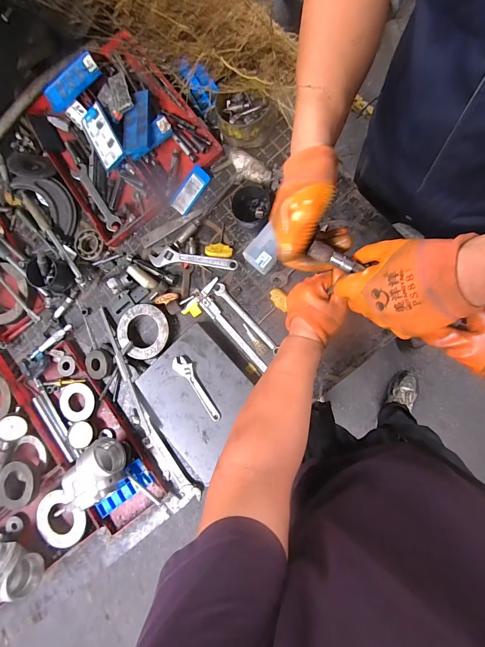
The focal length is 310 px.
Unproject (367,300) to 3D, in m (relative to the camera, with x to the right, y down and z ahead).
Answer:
(0.133, -0.024, 0.332)

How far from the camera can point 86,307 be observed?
72.6 cm

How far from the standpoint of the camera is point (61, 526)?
0.655m

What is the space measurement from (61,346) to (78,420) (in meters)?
0.171

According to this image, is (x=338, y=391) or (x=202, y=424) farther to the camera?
(x=338, y=391)

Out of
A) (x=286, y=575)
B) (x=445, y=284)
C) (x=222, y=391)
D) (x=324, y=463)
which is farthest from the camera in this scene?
(x=222, y=391)

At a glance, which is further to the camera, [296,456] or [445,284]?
[296,456]

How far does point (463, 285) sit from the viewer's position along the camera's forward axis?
0.299 m

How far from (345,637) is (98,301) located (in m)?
0.702

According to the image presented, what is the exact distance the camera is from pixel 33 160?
761mm

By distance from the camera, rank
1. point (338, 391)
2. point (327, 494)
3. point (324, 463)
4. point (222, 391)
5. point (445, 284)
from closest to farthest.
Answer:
point (445, 284) → point (327, 494) → point (324, 463) → point (222, 391) → point (338, 391)

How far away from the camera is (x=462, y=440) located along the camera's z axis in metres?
1.361

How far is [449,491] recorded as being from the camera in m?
0.319

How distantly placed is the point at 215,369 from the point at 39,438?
445 millimetres

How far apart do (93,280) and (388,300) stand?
642 mm

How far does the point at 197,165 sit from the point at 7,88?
2.123 feet

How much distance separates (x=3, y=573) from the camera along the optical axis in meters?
0.647

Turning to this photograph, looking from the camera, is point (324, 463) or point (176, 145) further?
point (176, 145)

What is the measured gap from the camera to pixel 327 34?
0.363 meters

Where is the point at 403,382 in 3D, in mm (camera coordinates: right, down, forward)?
(701, 258, 1360)

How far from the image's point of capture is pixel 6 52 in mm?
789

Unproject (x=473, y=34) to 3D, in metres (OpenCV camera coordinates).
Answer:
(0.231, -0.289, 0.312)

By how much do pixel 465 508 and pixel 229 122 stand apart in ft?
2.348
